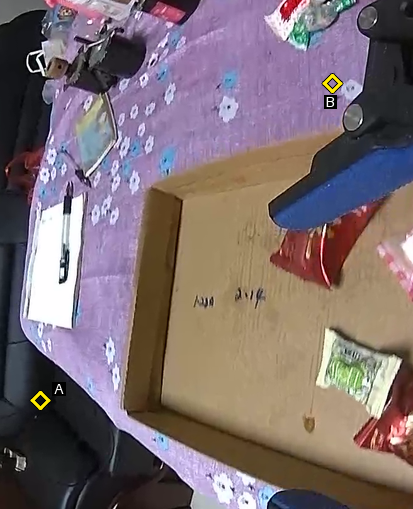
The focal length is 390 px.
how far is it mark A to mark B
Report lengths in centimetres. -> 147.1 centimetres
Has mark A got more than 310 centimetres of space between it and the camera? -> no
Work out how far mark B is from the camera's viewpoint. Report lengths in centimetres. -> 26.2 centimetres
